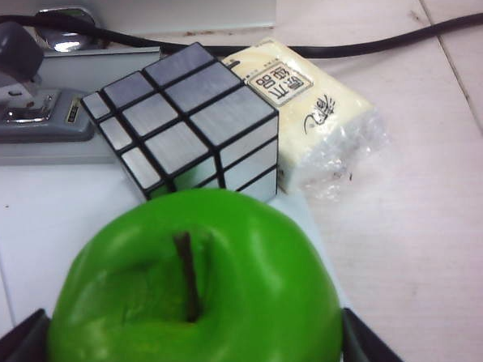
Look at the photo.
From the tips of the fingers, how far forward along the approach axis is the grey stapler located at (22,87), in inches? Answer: 4.6 in
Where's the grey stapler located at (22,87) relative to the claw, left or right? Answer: left
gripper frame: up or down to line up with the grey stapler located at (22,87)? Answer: up
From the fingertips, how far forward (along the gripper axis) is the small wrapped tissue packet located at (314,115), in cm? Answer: 9.6 cm
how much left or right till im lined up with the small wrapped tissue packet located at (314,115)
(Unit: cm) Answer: right: 4.6 cm
